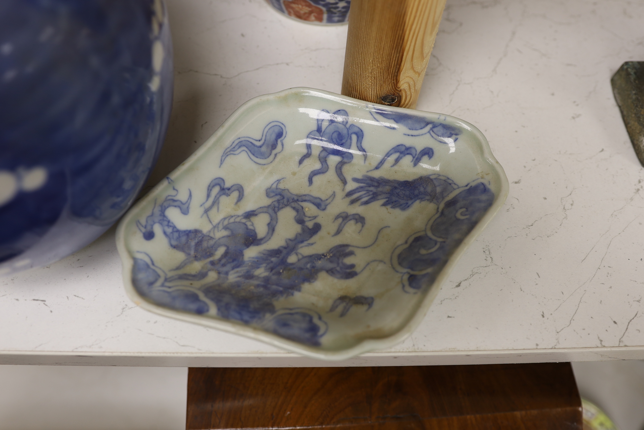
(1) Check the length of the celadon glazed dish at (313, 223). Answer in centimeters. Spell it out.
Solution: twenty-six centimetres
